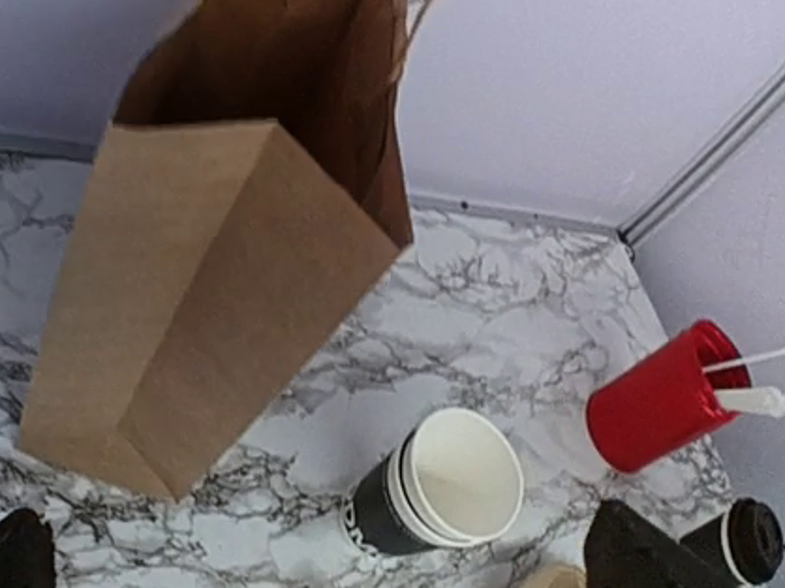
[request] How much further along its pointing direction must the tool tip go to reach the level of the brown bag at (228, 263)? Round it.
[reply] 15 centimetres
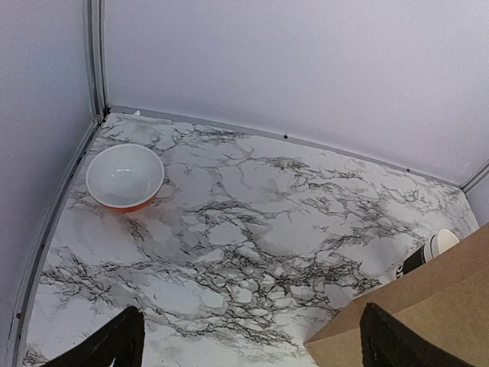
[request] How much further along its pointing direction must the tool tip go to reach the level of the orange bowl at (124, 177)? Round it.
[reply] 29 centimetres
